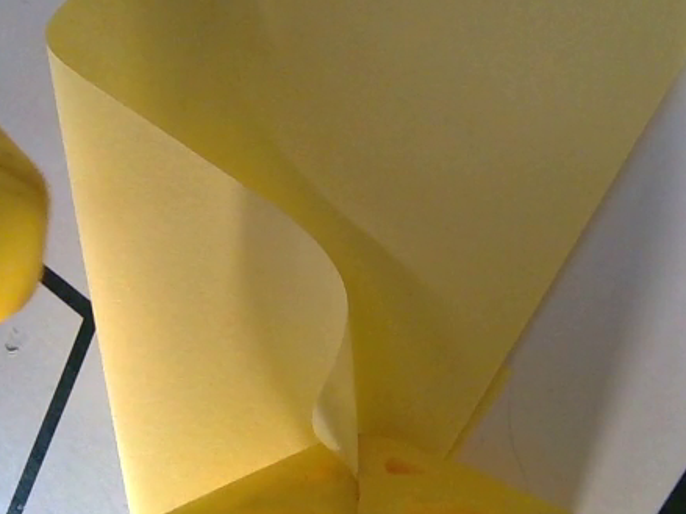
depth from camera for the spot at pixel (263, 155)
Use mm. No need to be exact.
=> It's about 103 millimetres away.
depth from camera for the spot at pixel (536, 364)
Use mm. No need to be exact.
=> It's about 85 millimetres away.
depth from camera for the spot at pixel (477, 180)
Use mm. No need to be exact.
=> It's about 88 millimetres away.
